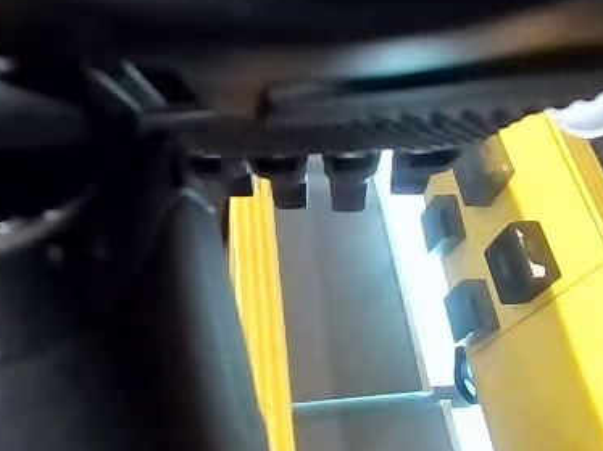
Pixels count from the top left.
Measured in 3D, the distance from the spot at pixel 565,266 to the spot at pixel 590,416 is 22.9cm.
Between the spot at pixel 590,416 and the spot at pixel 318,49, the greater distance from the camera belongs to the spot at pixel 590,416.
The spot at pixel 182,261 lies at roughly 6.5cm from the camera.
The spot at pixel 576,219 appears at a camera distance of 79.1cm.
The image puts the spot at pixel 197,261 at a depth of 6.9cm.
The spot at pixel 4,131 sits 5.9cm from the camera.
In camera coordinates, the spot at pixel 565,266 has a depth of 81.1cm.
